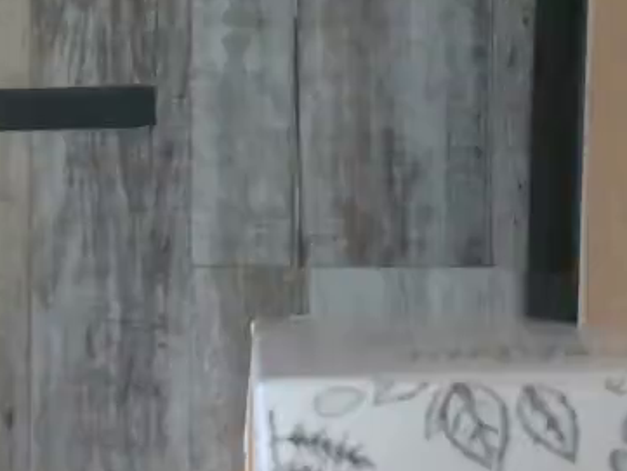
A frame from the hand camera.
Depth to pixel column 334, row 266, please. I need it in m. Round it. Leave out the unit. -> 0.47
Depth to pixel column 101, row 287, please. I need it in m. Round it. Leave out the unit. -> 0.46
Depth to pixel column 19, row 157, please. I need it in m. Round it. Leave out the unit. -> 0.46
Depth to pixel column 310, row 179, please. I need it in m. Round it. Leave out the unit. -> 0.47
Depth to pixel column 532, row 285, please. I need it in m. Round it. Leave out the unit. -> 0.47
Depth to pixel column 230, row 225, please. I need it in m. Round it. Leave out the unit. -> 0.47
